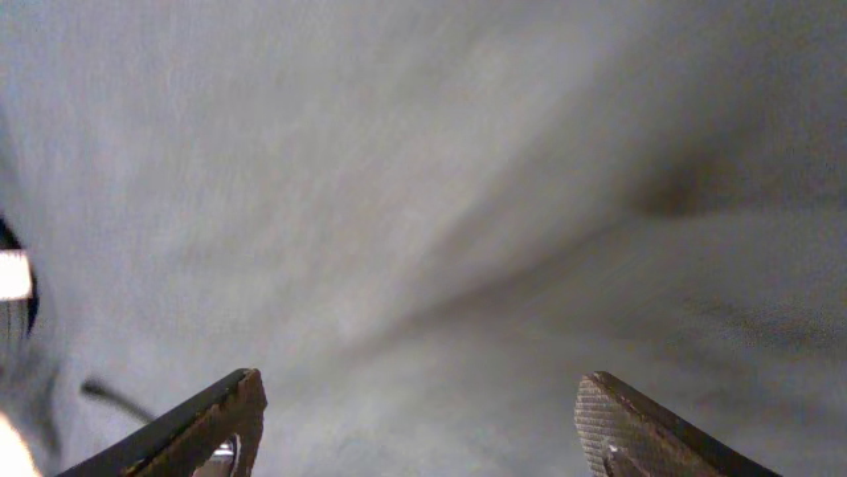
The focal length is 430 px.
The TCP must translate sideways to align with the cloth at (396,172), by 1 cm to the left.
To be level with the cloth at (396,172), the gripper must still advance 9 cm.
